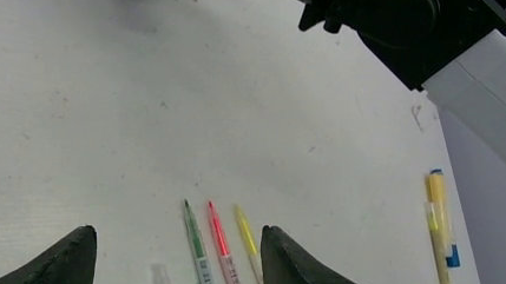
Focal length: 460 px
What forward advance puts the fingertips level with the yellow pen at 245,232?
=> approx. 13 cm
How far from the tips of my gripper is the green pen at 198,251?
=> approx. 21 cm
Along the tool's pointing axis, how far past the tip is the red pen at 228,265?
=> approx. 10 cm
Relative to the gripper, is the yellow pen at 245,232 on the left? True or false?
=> false
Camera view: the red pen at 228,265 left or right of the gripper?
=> right
